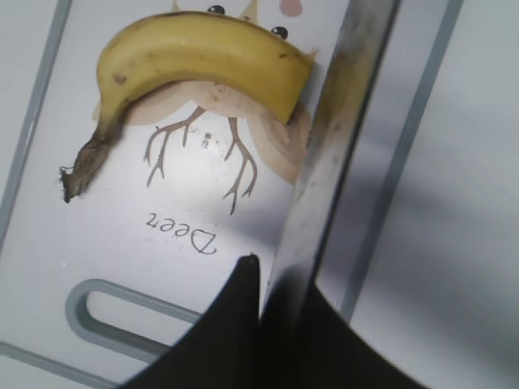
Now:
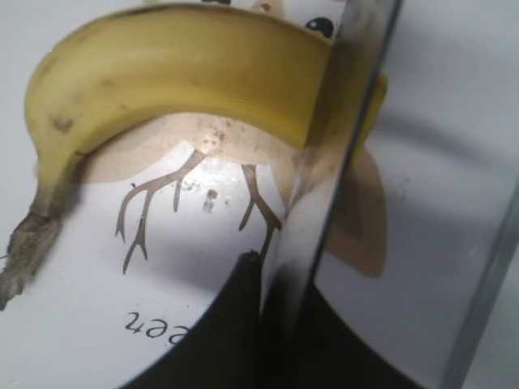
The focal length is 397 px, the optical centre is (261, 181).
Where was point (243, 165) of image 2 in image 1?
[229, 118]
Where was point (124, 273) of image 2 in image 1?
[148, 186]
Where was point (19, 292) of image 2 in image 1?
[78, 194]
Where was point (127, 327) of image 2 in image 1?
[148, 224]
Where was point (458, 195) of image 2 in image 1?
[366, 143]
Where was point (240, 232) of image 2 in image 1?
[225, 162]
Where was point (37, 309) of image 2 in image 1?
[87, 209]
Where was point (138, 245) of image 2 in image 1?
[158, 168]
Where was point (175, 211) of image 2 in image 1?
[183, 146]
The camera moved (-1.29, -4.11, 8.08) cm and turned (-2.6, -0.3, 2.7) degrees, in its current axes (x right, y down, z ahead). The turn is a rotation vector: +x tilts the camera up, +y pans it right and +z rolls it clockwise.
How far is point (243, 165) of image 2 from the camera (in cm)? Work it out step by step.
Same point in image 1: (229, 118)
Lens distortion: small
Corrected for the turn = (229, 118) rotated by (2.6, 0.3, -2.7) degrees = (227, 101)
Parallax in y = 101 - 165 = -64 px
Pixels from centre = 101 - 181 = -80 px
Depth = (focal length * move down - pixels from centre * move ahead) / parallax = (397 * (-4.11) - (-80) * 8.08) / (-64) = (-1631.67 - (-646.4)) / (-64) = -985.27 / (-64) = 15.4 cm
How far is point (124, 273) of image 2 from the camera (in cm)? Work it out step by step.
Same point in image 1: (148, 186)
Lens distortion: small
Corrected for the turn = (148, 186) rotated by (2.6, 0.3, -2.7) degrees = (150, 173)
Parallax in y = 173 - 273 = -100 px
Pixels from centre = 173 - 181 = -8 px
Depth = (focal length * move down - pixels from centre * move ahead) / parallax = (397 * (-4.11) - (-8) * 8.08) / (-100) = (-1631.67 - (-64.64)) / (-100) = -1567.03 / (-100) = 15.7 cm
